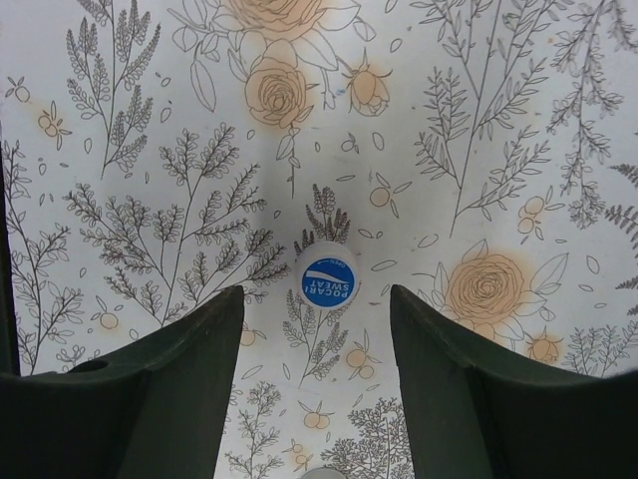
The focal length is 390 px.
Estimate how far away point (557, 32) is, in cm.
16.5
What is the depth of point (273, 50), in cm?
16.1
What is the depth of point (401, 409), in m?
0.23
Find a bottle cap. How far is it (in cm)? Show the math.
Location: (326, 264)
Edges: (326, 241), (326, 308)
Span in pixels = 308 − 241 = 67 px
Real span ≈ 3.1 cm
Depth = focal length × real span / span in pixels = 390 × 3.1 / 67 = 18.0 cm
